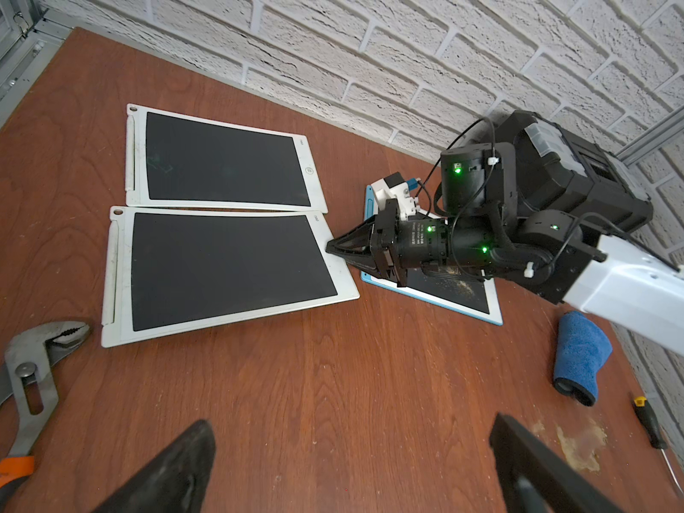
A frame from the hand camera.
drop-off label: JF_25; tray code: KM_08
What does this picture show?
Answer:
It shows a robot arm over a wooden table with several dark-screened tablets, some hand tools and a blue cloth.
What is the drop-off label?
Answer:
The drop-off label is JF_25.
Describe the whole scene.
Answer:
A black and white robot arm with small green lights reaches over a brown wood-grain table towards flat tablets with dark screens. Pliers lie on the left, while a blue cloth and a screwdriver are on the right. A black case stands at the back by a white brick-patterned wall.
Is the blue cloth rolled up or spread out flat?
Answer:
The blue cloth is rolled up.
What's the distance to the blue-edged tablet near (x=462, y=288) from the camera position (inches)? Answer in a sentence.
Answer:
The depth of the blue-edged tablet near (x=462, y=288) is 19.2 inches.
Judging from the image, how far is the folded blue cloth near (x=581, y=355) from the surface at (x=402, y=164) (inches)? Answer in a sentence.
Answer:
Going straight from the folded blue cloth near (x=581, y=355) to the surface at (x=402, y=164) covers 18.0 inches.
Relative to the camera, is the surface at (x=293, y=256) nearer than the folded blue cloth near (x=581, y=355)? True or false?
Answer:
True.
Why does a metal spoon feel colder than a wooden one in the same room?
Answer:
Metal conducts heat away from your hand faster than wood does.
